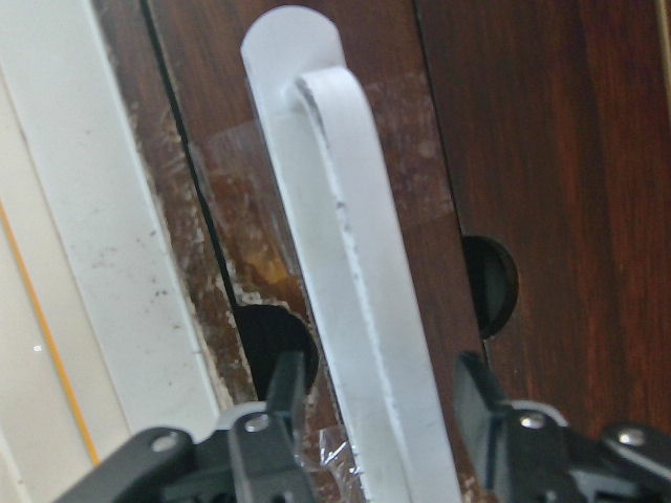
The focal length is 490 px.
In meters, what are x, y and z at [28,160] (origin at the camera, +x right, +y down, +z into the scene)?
(-0.087, -0.025, 0.135)

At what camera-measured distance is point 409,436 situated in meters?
0.131

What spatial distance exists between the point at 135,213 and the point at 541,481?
4.84 inches

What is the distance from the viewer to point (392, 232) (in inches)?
4.84

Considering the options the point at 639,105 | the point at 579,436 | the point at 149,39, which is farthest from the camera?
the point at 639,105

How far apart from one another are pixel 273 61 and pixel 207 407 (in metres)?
0.107

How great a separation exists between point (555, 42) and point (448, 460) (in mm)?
143

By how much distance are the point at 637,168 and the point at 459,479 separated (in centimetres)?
13.5

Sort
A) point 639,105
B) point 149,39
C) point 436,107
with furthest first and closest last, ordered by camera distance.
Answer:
point 639,105 > point 436,107 > point 149,39

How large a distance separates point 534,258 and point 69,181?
0.154 metres

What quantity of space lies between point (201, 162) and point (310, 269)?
45 millimetres

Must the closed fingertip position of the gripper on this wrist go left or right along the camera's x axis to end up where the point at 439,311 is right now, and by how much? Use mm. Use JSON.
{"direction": "right", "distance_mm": 22}

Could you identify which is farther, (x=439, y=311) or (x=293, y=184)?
(x=439, y=311)

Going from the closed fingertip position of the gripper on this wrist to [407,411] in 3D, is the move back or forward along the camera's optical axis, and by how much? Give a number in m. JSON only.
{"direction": "back", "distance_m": 0.029}

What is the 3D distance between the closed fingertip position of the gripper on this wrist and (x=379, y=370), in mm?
32

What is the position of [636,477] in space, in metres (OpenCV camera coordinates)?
(0.057, 0.044, 0.095)

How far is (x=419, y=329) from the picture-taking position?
0.423ft

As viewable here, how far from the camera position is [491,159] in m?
0.170

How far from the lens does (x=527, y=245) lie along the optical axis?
178 millimetres

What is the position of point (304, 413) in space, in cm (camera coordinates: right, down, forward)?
(-1.2, 5.0, 14.9)

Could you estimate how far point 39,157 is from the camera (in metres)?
0.136

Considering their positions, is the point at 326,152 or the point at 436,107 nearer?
the point at 326,152

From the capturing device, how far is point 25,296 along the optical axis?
140 millimetres

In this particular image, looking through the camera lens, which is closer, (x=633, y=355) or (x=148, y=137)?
(x=148, y=137)

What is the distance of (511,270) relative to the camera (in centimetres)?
17.7

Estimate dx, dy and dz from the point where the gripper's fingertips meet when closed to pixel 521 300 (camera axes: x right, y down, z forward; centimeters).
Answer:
(5.3, -2.0, 2.0)

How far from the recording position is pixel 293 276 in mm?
153
